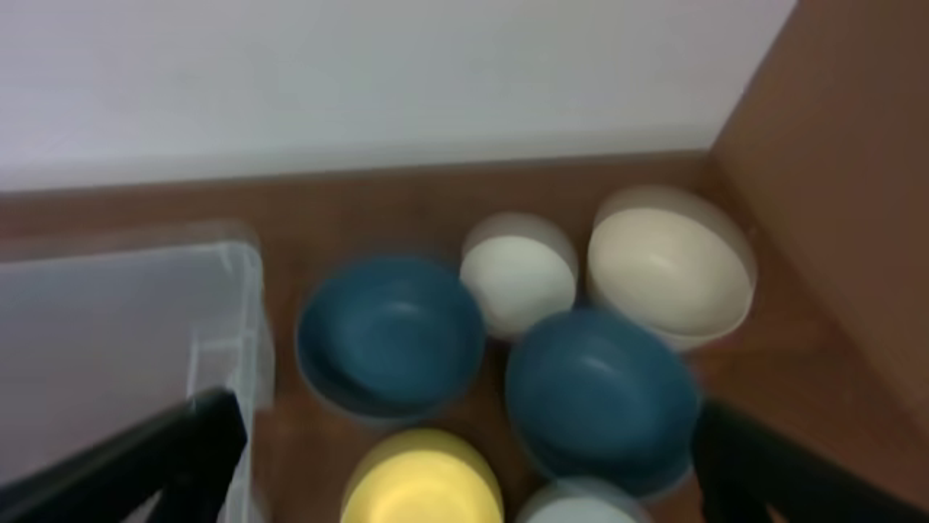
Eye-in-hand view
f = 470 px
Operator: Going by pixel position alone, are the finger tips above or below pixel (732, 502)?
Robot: The finger tips appear above pixel (732, 502) in the frame.
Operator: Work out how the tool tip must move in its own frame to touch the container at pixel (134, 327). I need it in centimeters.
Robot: Move the gripper 29.8 centimeters to the left, 16.1 centimeters down and 28.6 centimeters forward.
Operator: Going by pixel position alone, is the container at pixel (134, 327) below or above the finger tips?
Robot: In the image, the container at pixel (134, 327) is above the finger tips.
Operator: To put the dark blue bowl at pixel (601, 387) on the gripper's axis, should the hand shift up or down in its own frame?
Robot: Move the gripper down.
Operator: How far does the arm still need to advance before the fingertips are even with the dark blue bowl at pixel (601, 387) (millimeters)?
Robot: Estimated 291 millimeters.
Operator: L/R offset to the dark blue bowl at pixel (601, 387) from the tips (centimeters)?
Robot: My estimate is 13.4 centimeters to the right.
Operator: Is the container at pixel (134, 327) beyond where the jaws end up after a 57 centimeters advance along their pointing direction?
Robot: No
